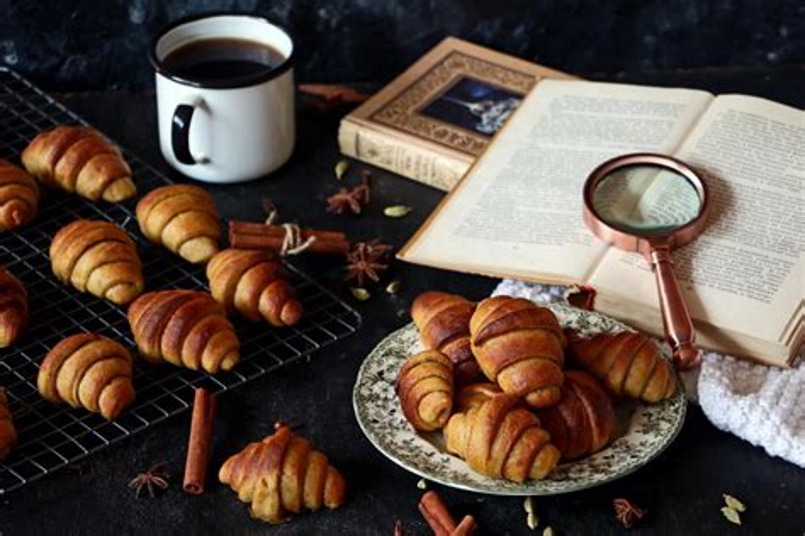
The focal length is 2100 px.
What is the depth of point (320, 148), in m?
1.465
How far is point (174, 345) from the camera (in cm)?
123.0
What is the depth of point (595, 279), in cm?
127.2
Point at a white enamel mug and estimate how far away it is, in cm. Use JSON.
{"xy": [225, 104], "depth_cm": 136.6}
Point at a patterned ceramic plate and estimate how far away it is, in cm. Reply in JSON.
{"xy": [455, 474], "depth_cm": 115.2}
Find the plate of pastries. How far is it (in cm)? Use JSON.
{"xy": [517, 397], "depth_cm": 116.0}
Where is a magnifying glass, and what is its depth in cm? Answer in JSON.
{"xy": [651, 226], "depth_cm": 129.0}
